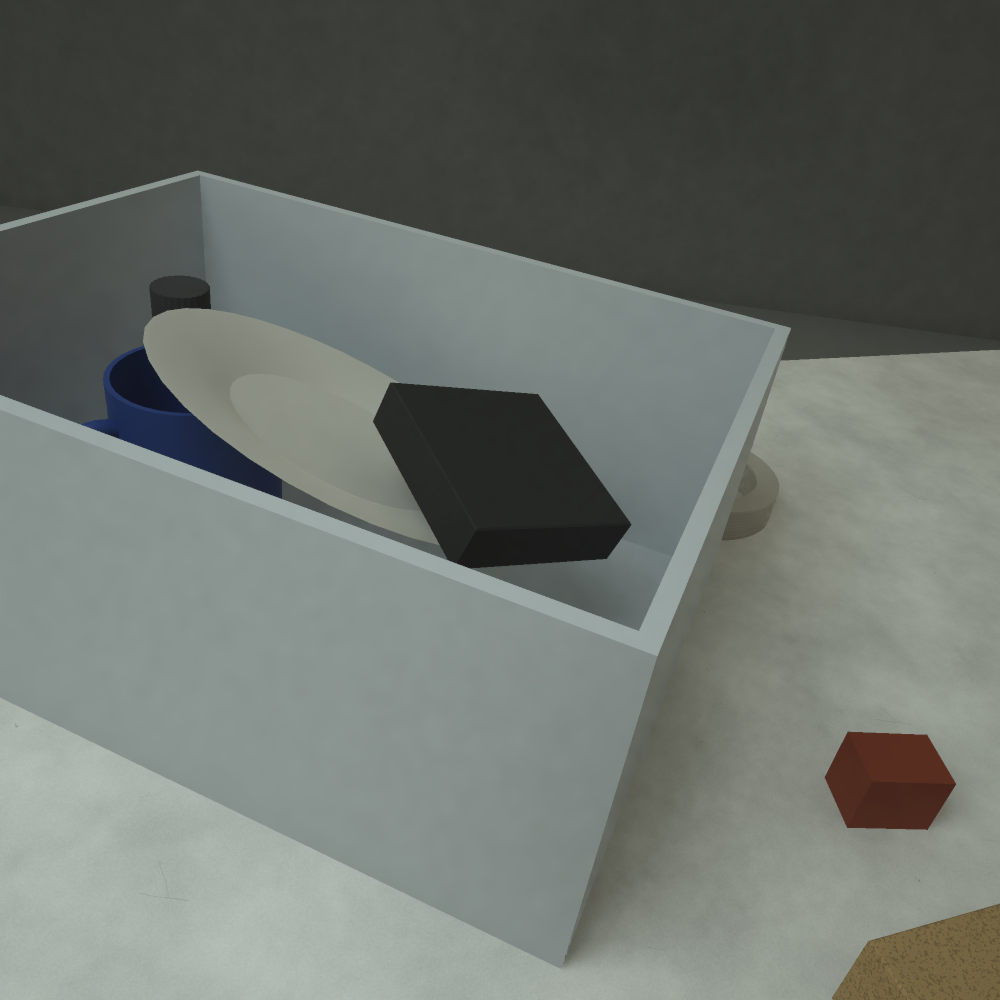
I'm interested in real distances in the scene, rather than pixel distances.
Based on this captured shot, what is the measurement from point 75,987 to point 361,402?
310mm

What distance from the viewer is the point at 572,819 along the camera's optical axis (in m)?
0.31

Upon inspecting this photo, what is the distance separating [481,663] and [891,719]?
0.31m

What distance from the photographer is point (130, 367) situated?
49.7 centimetres

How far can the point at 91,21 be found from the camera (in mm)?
2464

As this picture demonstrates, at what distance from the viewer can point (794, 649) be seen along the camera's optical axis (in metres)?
0.53

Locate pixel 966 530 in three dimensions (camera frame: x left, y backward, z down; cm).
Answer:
(-35.0, -67.3, 2.3)

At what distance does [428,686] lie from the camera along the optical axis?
306 millimetres

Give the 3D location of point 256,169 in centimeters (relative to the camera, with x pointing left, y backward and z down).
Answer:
(72.5, -266.8, -98.4)

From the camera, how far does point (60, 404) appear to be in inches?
21.45

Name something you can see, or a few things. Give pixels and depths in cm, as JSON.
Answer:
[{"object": "plate", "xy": [288, 409], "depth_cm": 45.1}]

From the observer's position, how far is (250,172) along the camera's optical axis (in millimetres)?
2674

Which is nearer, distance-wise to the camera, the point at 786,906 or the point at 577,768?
the point at 577,768

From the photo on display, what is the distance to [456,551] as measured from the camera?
1.215ft

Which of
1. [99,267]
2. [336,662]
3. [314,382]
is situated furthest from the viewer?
[99,267]

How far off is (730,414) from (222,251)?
0.36m

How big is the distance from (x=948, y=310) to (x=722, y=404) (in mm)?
2703

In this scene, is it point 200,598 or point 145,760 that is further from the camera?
point 145,760
